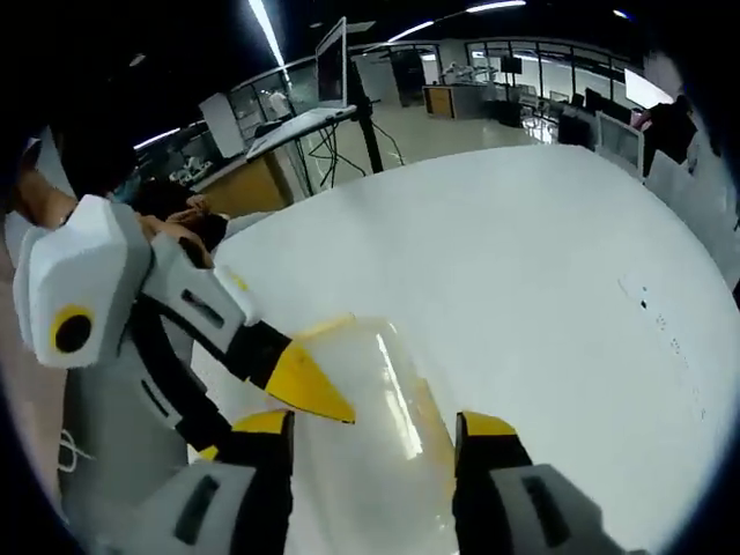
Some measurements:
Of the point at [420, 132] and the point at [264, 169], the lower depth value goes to the point at [264, 169].
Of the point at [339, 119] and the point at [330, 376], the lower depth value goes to the point at [330, 376].
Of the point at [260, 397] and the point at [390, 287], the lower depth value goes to the point at [260, 397].
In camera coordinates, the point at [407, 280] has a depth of 0.27 m.
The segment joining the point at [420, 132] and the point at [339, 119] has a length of 3.05 m.
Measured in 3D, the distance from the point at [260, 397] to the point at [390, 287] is 0.18 m.
